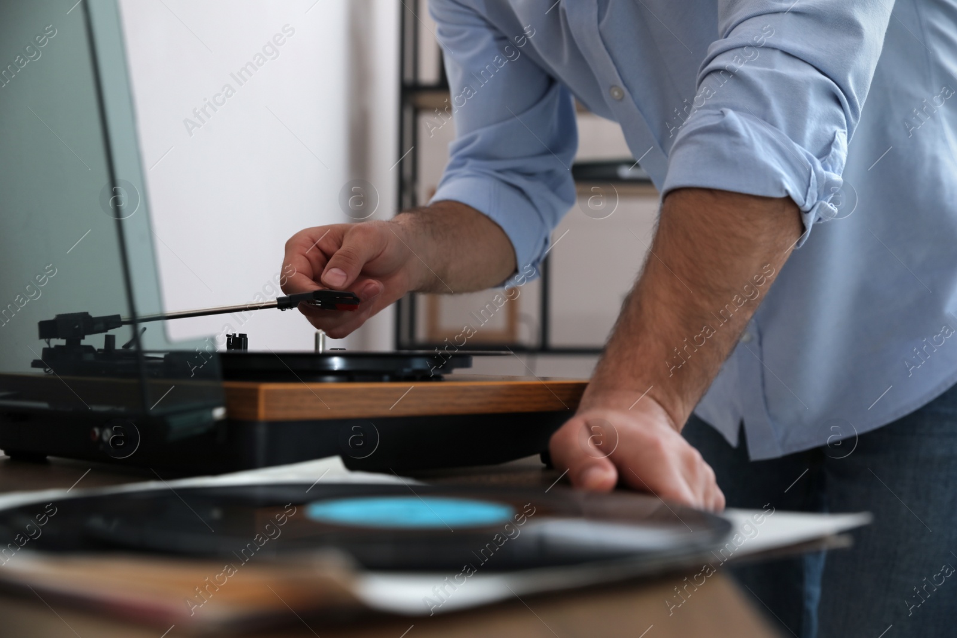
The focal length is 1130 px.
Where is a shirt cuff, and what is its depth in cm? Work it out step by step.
Location: (755, 162)
Endpoints: (674, 143), (841, 183)
Size in the image = √((841 - 674)² + (183 - 143)²) = 172 px
Actual size ≈ 13.0 cm
Distance = focal length × actual size / size in the image = 1130 × 13.0 / 172 = 85.4 cm
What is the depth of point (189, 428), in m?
0.731
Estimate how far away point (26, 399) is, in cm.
82.4
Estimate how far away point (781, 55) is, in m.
0.879
